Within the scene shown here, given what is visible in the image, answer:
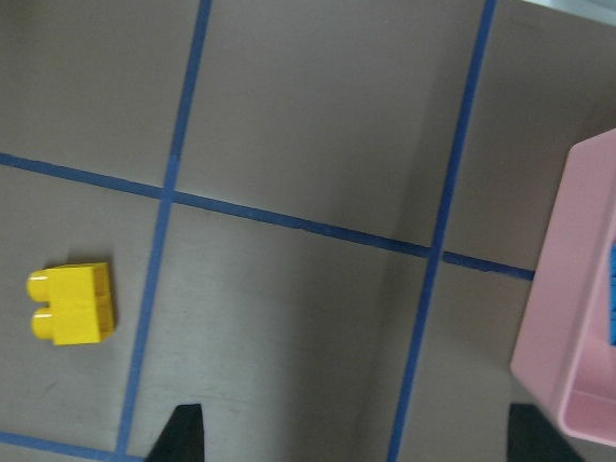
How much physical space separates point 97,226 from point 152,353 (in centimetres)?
12.0

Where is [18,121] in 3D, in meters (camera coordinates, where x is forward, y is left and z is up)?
(0.426, 0.243, 0.092)

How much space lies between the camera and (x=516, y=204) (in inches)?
17.53

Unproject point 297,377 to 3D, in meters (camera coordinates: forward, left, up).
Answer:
(0.447, 0.010, -0.131)

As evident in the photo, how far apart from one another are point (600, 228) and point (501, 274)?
4.13 inches

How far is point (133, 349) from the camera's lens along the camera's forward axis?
0.440m

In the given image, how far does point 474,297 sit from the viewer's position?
44.9cm

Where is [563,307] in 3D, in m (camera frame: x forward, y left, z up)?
(0.387, -0.200, -0.060)

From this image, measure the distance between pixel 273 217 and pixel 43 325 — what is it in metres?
0.206

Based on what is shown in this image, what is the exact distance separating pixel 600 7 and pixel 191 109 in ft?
1.352

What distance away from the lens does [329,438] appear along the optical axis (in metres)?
0.451

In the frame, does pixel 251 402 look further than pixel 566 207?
Yes

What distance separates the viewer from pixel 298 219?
440 mm

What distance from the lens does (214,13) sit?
1.405 ft

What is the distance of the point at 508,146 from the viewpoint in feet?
1.452

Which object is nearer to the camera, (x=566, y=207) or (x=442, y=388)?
(x=566, y=207)

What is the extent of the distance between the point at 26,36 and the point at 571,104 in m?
0.474

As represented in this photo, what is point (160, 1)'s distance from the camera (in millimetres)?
426

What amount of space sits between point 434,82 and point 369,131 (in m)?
0.071

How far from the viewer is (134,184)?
1.418ft
